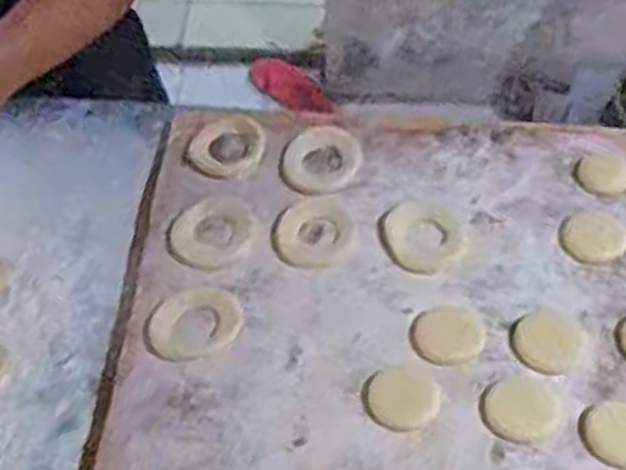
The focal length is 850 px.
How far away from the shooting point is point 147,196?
0.73 meters

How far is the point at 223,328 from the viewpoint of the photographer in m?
0.64

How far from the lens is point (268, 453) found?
22.61 inches

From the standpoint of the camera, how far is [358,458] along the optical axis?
0.57m

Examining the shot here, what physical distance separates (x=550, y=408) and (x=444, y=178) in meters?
0.23

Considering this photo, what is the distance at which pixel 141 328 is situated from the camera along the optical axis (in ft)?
2.10

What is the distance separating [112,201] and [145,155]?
54 mm

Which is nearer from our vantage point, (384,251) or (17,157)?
(384,251)

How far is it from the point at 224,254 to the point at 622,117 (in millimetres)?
1251

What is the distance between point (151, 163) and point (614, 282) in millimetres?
405

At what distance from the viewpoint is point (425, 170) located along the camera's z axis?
0.73m

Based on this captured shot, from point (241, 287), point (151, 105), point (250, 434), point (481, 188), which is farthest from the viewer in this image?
point (151, 105)

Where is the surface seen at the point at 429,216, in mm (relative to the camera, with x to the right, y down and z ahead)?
(96, -14, 702)

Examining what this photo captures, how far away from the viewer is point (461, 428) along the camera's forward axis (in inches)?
22.79

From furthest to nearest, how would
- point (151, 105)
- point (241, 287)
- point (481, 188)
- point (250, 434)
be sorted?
point (151, 105) → point (481, 188) → point (241, 287) → point (250, 434)

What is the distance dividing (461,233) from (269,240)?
0.16m

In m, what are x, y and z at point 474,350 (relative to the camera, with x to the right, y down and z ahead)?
(0.119, 0.086, 0.620)

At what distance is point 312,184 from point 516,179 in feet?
0.58

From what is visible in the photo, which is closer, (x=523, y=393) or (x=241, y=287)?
(x=523, y=393)

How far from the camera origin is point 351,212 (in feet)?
2.31

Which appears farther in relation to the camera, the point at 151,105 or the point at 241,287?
the point at 151,105

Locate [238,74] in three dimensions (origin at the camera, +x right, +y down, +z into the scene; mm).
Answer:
(-188, -406, 2208)

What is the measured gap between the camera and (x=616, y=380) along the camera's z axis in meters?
0.60
